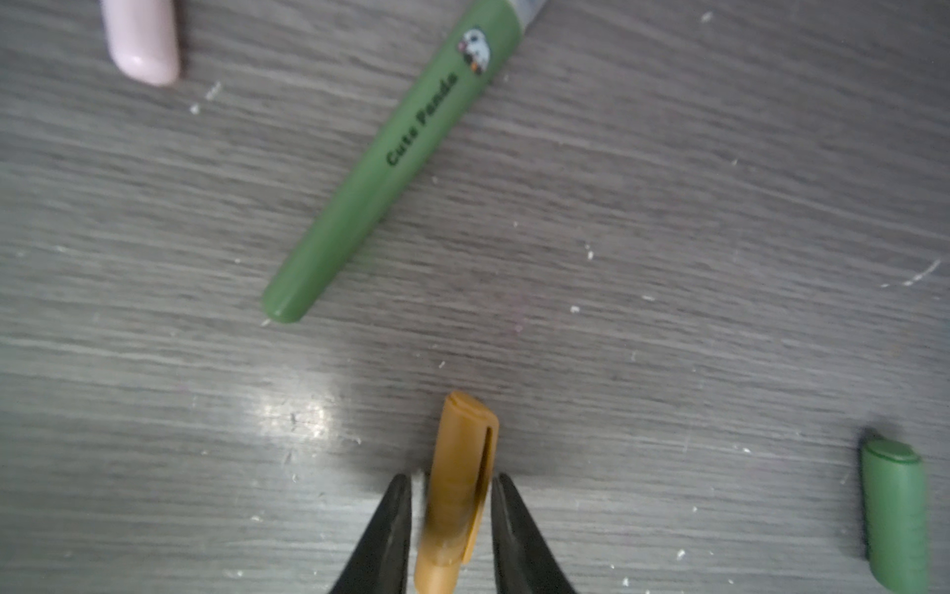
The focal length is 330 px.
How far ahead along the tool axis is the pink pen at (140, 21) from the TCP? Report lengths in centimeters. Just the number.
1.6
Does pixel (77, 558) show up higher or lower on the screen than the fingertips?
lower
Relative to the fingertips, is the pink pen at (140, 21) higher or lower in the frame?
higher
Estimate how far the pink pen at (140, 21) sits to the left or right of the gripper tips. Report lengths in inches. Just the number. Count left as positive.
2.4
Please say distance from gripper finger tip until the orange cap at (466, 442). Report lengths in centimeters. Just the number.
1.9
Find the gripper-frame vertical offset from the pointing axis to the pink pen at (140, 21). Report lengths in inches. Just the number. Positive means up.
4.1
